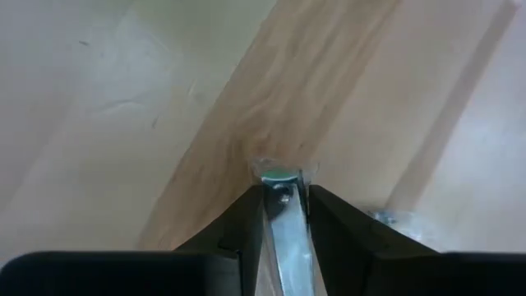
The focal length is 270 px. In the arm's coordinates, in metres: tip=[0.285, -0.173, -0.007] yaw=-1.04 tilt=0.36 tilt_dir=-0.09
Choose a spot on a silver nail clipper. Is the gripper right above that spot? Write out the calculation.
Silver nail clipper: at (279, 176)
Where the gripper would land: (289, 197)
Gap right in the picture ≈ -0.005 m
Gap up in the picture ≈ 0.010 m
Picture right, in the arm's axes = (cos(yaw), sin(yaw)) = (cos(-1.04), sin(-1.04)) = (0.506, -0.862)
Picture up, in the arm's axes = (-sin(yaw), cos(yaw)) = (0.862, 0.506)
Move = gap right · picture right + gap up · picture up = -0.005 · (0.506, -0.862) + 0.010 · (0.862, 0.506) = (0.006, 0.009) m
Target = tip + move = (0.285, -0.173) + (0.006, 0.009) = (0.291, -0.164) m
Distance to move = √(0.006² + 0.009²) = 0.011 m
Lined up (within 0.02 m)? 0.011 < 0.02, so yes
